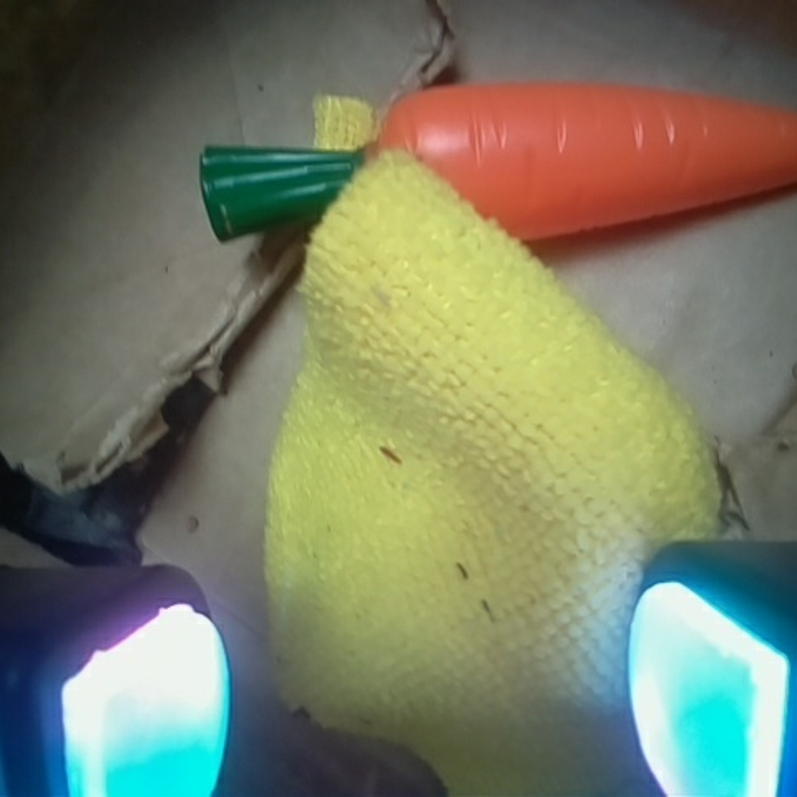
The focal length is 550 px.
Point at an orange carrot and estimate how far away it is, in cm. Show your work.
Location: (623, 153)
Opposite edges: (621, 86), (626, 225)
Size in the image = sqrt((626 - 621)^2 + (225 - 86)^2) = 139 px
Actual size: about 2.6 cm
Depth = focal length * actual size / size in the image = 550 * 2.6 / 139 = 10.3 cm
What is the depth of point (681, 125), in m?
0.100
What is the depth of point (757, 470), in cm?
10.5
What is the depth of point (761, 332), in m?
0.108
